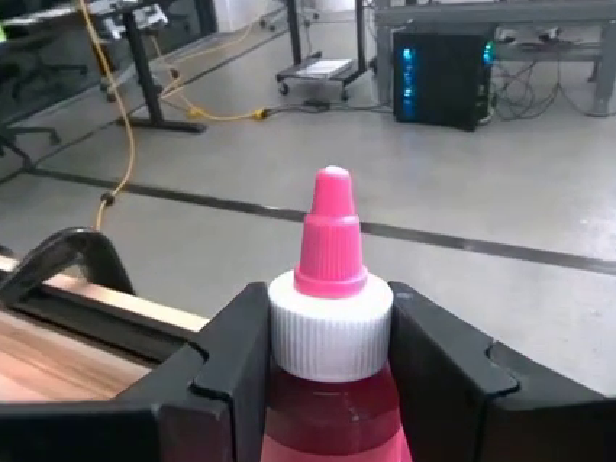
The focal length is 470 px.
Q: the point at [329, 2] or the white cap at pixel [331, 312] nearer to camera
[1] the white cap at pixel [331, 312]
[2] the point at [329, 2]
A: [1] the white cap at pixel [331, 312]
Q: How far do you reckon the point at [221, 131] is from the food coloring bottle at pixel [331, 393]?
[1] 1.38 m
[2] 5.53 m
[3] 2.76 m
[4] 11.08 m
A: [3] 2.76 m
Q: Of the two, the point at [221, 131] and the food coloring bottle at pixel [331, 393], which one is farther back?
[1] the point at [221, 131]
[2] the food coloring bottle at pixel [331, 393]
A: [1] the point at [221, 131]
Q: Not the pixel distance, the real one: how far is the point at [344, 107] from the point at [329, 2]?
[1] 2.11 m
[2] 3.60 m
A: [1] 2.11 m
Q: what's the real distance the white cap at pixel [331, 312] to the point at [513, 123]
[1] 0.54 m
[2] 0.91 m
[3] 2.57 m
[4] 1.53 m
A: [3] 2.57 m
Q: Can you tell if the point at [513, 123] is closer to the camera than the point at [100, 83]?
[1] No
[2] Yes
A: [2] Yes
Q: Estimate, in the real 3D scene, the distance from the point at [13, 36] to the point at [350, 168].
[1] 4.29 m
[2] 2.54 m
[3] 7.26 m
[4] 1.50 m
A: [4] 1.50 m
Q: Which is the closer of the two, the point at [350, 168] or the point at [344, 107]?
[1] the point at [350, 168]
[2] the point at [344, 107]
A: [1] the point at [350, 168]
